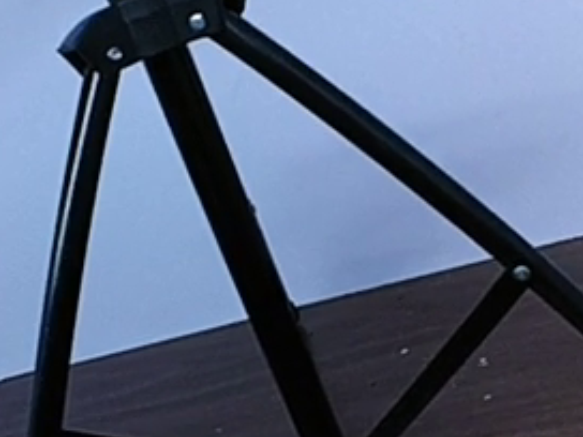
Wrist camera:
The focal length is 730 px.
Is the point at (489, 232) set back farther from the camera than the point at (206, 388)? no
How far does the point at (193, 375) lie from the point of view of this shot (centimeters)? 53.5
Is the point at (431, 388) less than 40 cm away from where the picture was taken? yes
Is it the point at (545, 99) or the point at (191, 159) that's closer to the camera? point at (191, 159)
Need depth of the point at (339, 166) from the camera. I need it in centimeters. 54.3
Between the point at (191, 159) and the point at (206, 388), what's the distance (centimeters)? 26.8
